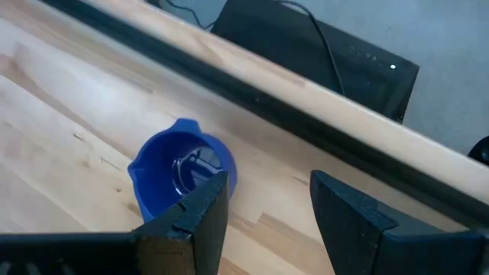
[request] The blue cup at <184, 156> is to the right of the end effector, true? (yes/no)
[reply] no
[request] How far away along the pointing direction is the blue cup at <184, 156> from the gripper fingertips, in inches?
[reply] 4.0 inches
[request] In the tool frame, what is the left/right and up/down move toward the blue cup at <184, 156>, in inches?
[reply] left 2.7 inches, down 1.4 inches
